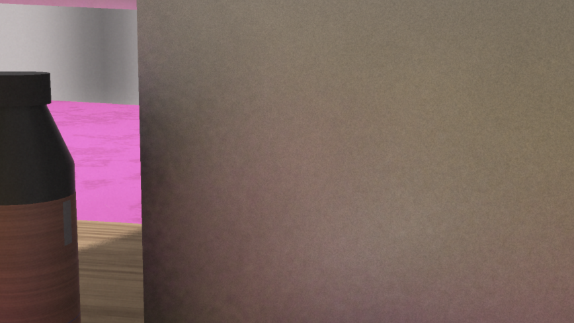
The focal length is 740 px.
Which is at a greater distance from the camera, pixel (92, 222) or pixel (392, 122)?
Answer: It would be pixel (92, 222).
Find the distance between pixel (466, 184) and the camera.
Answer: It's 26.2 centimeters away.
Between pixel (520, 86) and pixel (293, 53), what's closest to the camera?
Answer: I'd say pixel (520, 86).
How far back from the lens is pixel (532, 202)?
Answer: I'd say 25.1 centimeters.
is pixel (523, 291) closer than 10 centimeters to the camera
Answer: no
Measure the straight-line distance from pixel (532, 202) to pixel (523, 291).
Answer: 3.2 centimeters
